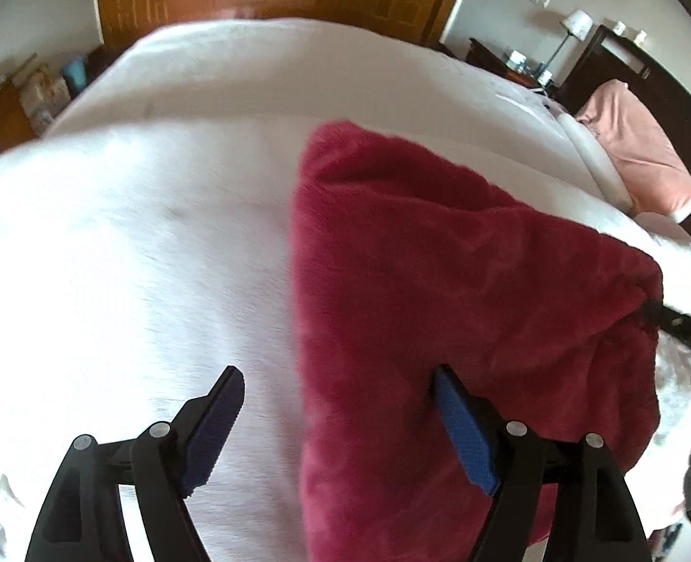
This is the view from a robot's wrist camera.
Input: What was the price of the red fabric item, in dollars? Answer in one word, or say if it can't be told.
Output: Unknown
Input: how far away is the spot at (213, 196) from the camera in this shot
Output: Roughly 20.3 cm from the viewpoint.
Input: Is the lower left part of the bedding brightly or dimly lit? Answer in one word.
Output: Brightly
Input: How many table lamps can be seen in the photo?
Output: There is one table lamp.
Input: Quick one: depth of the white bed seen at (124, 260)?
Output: Around 17.4 cm.
